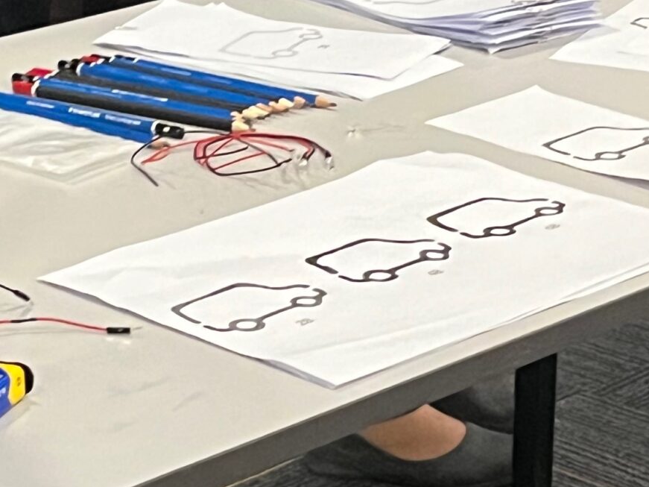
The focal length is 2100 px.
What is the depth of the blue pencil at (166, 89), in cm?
140.4
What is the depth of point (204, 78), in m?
1.418
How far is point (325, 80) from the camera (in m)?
1.454
